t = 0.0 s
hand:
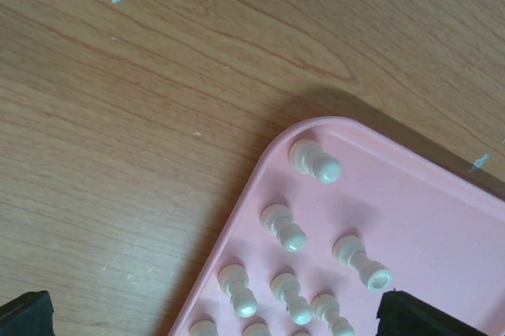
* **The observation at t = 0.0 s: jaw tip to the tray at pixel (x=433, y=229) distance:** 170 millimeters
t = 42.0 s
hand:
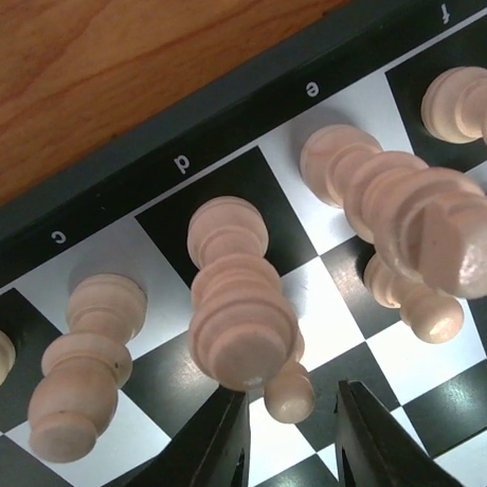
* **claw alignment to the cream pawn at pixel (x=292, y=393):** left: 0 millimeters, up: 16 millimeters
